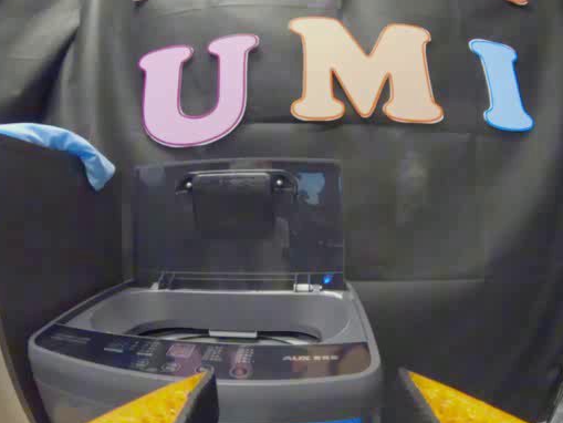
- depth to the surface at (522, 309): 68.7 cm
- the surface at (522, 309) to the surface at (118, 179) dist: 91.0 cm
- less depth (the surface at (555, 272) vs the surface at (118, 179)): The surface at (118, 179)
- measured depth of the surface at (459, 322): 69.6 cm
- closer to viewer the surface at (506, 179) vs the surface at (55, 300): The surface at (55, 300)
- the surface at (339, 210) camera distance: 55.6 cm
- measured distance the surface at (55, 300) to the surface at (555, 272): 100.1 cm
